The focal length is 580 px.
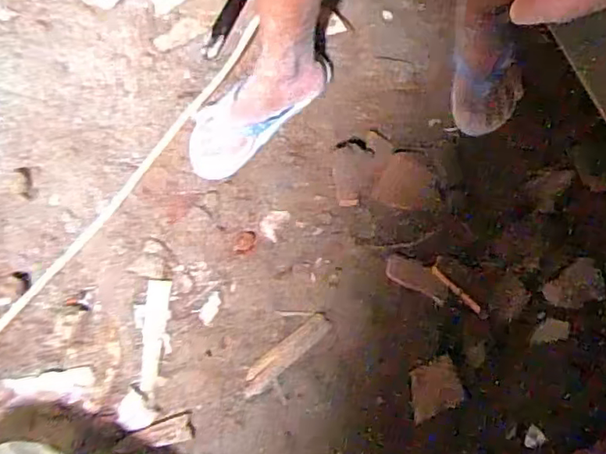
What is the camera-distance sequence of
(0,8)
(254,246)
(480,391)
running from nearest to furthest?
(480,391) → (254,246) → (0,8)

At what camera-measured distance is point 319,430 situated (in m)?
0.805

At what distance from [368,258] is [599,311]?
330 millimetres

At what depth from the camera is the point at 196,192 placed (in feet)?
2.856

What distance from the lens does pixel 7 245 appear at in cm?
87.9

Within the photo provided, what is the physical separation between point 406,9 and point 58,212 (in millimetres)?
597

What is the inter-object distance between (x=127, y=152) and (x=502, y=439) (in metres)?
0.670

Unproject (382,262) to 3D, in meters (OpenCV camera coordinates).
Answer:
(0.114, 0.051, 0.831)

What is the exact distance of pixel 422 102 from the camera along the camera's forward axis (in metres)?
0.868

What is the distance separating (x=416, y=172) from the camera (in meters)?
0.851

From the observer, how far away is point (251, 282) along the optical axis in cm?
84.4

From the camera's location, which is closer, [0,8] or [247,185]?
[247,185]

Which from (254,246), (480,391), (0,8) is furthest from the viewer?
(0,8)

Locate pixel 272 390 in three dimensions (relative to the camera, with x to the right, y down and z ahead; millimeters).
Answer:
(-41, 226, 812)

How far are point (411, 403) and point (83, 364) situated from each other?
460 millimetres

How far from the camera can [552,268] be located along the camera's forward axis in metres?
0.809

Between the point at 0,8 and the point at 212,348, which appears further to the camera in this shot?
the point at 0,8

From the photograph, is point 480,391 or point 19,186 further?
point 19,186

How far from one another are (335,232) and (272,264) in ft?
0.335

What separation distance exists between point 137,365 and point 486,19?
0.714 metres

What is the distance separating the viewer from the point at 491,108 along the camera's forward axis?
846 mm

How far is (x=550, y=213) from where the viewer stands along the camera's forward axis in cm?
82.7

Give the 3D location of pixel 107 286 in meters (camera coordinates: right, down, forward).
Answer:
(-0.277, 0.085, 0.859)
